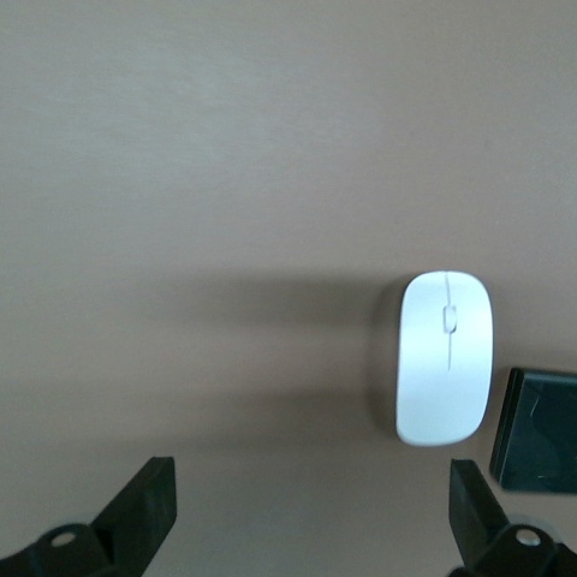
Input: Sanity check: how long is the mouse located at <447, 327> really (centimetres)? Answer in JSON.
Output: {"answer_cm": 11.2}
Input: the mouse located at <447, 327> how wide
(Unit: centimetres) Answer in JSON.
Output: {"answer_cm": 5.8}
Input: Please report the distance between the lens and the mouse located at <447, 327>. (Unit: centimetres) Answer in JSON.
Output: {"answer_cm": 27.8}
